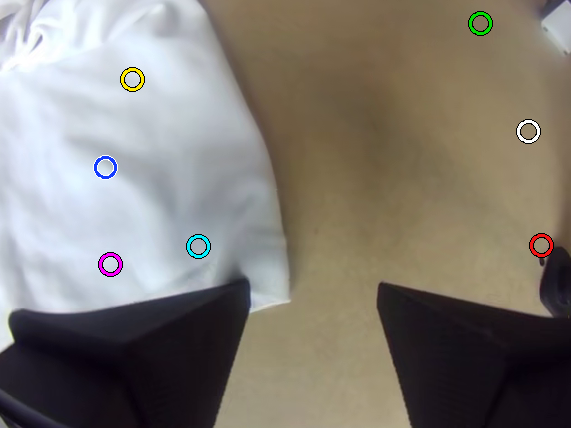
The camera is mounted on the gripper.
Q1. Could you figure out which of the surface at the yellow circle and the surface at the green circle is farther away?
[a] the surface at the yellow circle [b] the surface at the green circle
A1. [b]

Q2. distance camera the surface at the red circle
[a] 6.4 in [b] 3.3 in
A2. [a]

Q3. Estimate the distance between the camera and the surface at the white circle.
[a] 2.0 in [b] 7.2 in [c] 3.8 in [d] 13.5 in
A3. [b]

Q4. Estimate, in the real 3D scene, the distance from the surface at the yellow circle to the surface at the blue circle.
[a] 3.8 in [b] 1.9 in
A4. [b]

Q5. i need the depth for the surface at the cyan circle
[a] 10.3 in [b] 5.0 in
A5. [b]

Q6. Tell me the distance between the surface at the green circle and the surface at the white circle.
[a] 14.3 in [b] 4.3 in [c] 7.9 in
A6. [b]

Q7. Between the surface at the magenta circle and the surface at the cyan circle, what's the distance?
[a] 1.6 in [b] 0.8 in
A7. [a]

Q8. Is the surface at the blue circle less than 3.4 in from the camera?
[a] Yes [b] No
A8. [b]

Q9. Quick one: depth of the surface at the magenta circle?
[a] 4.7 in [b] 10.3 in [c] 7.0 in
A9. [a]

